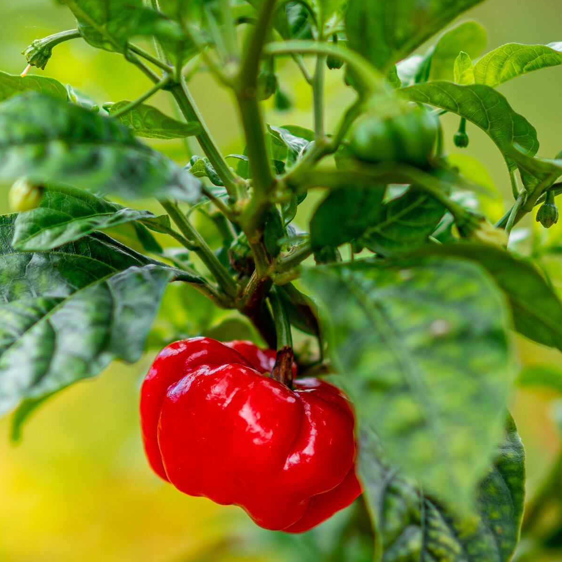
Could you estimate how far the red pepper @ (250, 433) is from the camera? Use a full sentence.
In camera coordinates, the red pepper @ (250, 433) has a depth of 22.5 cm.
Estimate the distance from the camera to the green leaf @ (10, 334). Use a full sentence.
The distance from the camera to the green leaf @ (10, 334) comes out to 20.2 cm.
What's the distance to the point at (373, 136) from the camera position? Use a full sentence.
The image puts the point at (373, 136) at a depth of 18.2 cm.
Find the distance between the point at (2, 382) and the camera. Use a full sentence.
The camera sees the point at (2, 382) at a depth of 19.1 cm.
